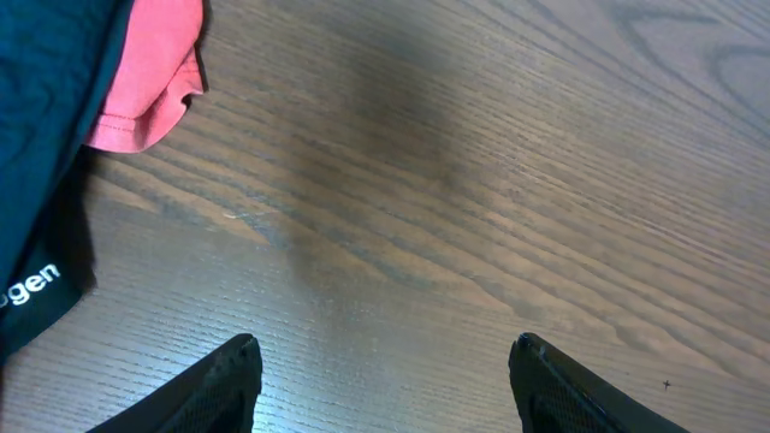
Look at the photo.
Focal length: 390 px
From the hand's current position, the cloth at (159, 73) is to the left.
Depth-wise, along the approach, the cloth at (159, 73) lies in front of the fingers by 144 millimeters.
